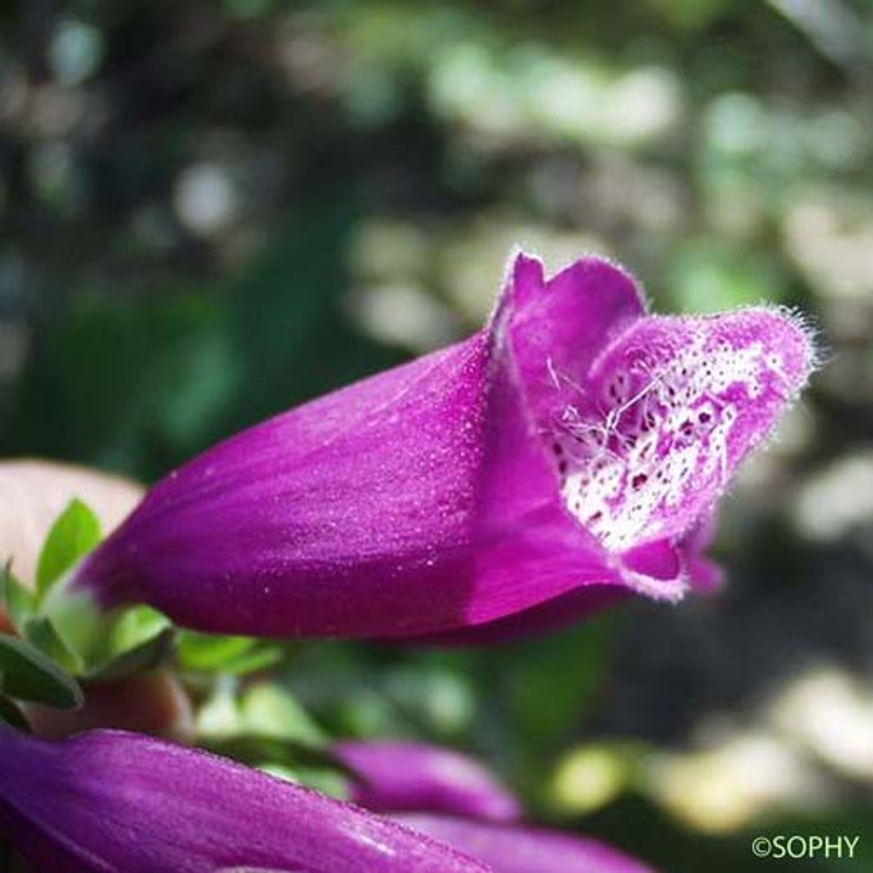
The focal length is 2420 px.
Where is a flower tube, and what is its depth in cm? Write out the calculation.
Pixel: (468, 474)
Opposite edges: (60, 610), (809, 364)
Span in pixels = sqrt((809 - 60)^2 + (610 - 364)^2) = 788 px
True span: about 4.9 cm
Distance = focal length * true span / span in pixels = 2420 * 4.9 / 788 = 15.0 cm
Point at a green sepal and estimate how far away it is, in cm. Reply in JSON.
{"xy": [226, 653], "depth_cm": 16.5}
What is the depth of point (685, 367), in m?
0.15
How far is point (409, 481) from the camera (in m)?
0.14
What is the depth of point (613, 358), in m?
0.15
